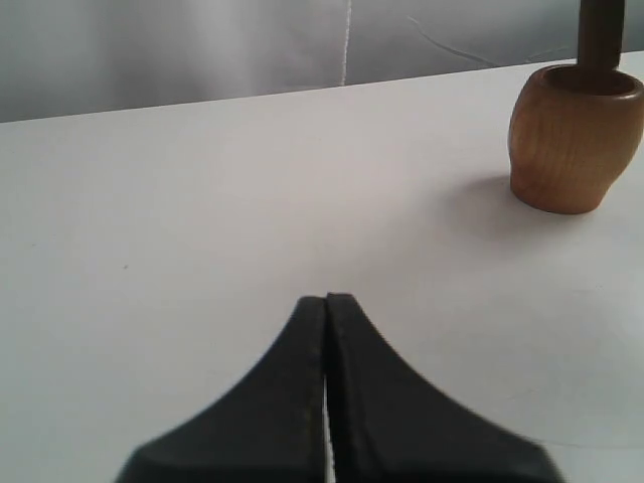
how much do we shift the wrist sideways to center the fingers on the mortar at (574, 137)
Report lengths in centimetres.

17.6 cm to the right

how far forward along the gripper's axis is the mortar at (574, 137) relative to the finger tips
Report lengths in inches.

about 9.8 in

